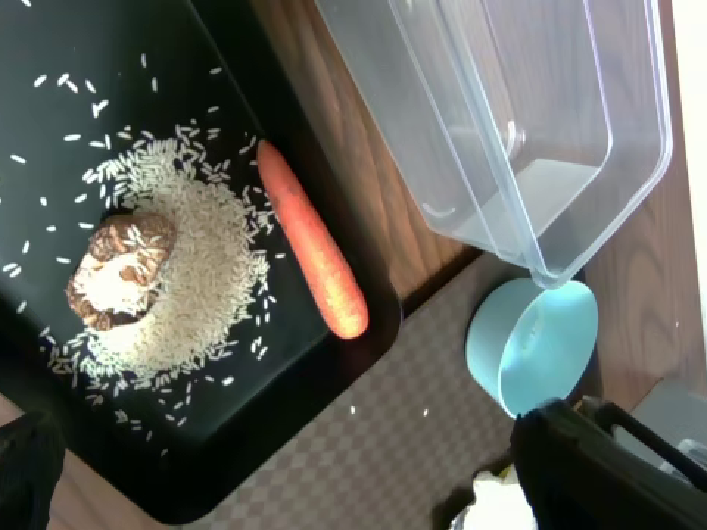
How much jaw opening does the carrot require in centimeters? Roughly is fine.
Best guess: 2 cm.
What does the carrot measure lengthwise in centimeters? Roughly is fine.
13 cm or so.
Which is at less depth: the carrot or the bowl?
The closer one is the carrot.
